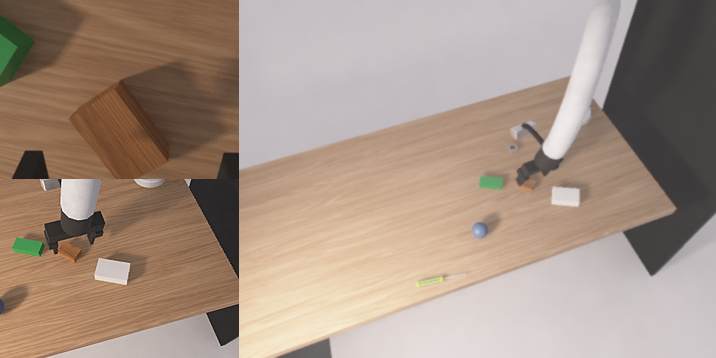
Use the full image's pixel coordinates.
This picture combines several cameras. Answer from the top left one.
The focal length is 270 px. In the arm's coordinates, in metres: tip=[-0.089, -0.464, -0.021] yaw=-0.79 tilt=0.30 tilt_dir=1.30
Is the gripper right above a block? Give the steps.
Block: pixel (121, 133)
Where the gripper would land: (139, 145)
Gap right in the image ≈ -0.009 m
Gap up in the image ≈ 0.006 m
Image right, in the arm's axes = (cos(yaw), sin(yaw)) = (cos(-0.79), sin(-0.79)) = (0.704, -0.710)
Image up, in the arm's axes = (-sin(yaw), cos(yaw)) = (0.710, 0.704)
Move = gap right × image right + gap up × image up = -0.009 × (0.704, -0.710) + 0.006 × (0.710, 0.704) = (-0.002, 0.011) m
Goal = tip + move = (-0.089, -0.464) + (-0.002, 0.011) = (-0.091, -0.453) m
Distance to move = √((-0.002)² + 0.011²) = 0.011 m
Lined up (within 0.02 m)? 0.011 < 0.02, so yes
